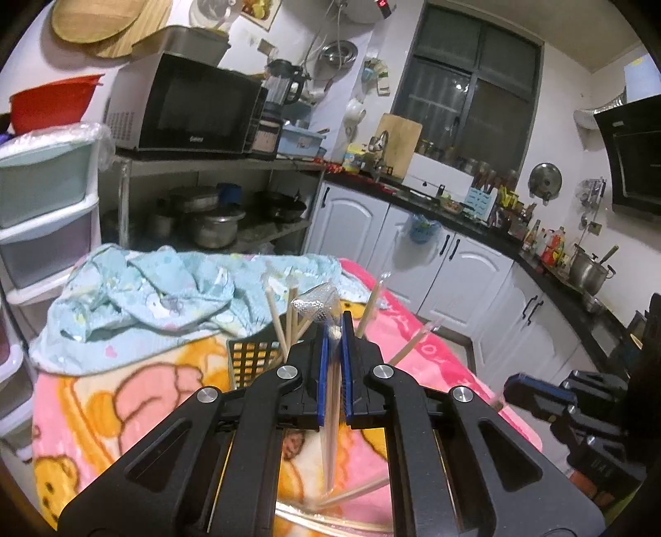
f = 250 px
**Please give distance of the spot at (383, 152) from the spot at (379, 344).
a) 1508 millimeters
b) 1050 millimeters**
a

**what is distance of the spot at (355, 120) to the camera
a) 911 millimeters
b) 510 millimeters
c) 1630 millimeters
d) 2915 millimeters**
c

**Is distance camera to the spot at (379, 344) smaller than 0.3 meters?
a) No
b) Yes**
a

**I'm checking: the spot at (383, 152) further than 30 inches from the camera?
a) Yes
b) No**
a

